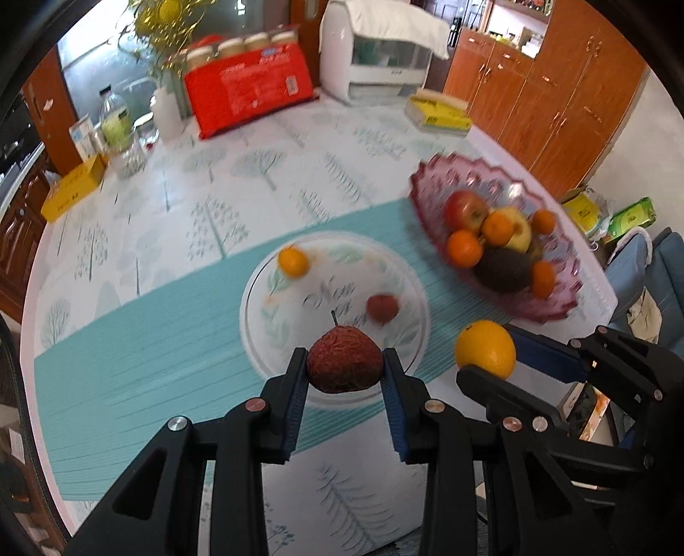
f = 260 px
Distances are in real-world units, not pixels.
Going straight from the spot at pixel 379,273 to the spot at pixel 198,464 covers 27 cm.
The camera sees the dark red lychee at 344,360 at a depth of 10 cm.
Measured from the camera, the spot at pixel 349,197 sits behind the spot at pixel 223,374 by 13 cm.
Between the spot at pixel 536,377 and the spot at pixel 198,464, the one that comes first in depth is the spot at pixel 198,464.
